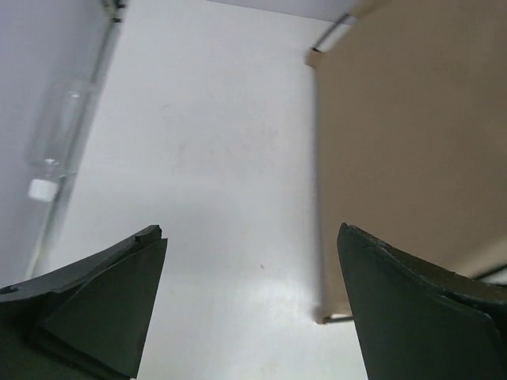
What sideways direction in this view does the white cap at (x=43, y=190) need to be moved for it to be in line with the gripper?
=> right
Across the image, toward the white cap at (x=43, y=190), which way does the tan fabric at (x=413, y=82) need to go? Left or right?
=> left
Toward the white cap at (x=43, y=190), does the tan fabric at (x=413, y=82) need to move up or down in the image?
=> down
